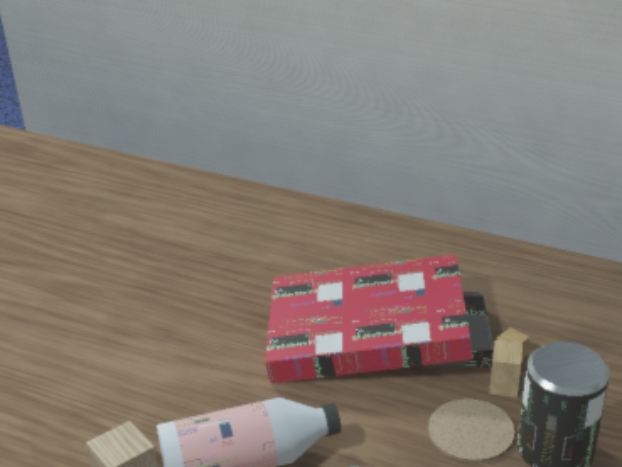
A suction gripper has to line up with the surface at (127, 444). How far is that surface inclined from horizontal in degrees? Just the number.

0

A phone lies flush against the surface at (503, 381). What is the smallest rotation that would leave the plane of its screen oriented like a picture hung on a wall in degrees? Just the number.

0

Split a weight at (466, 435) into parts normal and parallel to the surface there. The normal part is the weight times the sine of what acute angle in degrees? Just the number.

90

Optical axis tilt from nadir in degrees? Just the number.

57

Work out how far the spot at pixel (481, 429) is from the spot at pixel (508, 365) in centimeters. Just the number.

7.2

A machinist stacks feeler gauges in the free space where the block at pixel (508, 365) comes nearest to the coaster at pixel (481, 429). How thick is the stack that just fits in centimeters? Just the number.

1.7

